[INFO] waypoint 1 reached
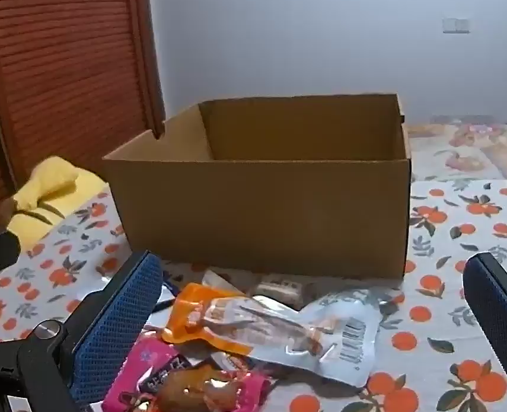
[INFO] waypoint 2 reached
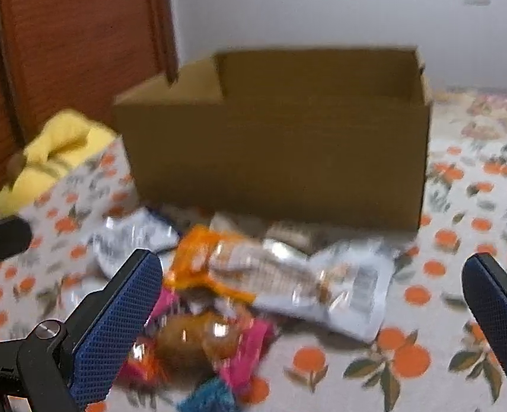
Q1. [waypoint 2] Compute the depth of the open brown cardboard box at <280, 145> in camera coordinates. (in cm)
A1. ~29.8 centimetres

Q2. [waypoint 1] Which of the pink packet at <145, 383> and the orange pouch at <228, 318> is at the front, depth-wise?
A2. the pink packet

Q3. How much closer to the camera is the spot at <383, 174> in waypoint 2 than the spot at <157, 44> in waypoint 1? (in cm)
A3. 197.3 centimetres

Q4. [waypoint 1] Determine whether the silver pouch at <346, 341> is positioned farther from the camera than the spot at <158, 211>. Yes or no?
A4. no

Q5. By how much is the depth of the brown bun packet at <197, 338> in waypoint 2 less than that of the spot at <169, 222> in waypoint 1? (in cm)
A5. 16.1 centimetres

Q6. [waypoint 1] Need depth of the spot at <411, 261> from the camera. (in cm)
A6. ~33.4 centimetres

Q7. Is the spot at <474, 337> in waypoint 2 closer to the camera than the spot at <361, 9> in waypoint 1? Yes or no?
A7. yes

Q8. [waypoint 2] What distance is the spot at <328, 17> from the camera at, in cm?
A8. ~188.8 centimetres

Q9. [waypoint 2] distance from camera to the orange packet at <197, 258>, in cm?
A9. ~27.5 centimetres

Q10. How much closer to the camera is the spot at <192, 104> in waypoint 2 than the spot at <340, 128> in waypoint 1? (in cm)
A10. 18.3 centimetres

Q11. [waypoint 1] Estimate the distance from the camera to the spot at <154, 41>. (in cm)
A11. ~218.3 centimetres

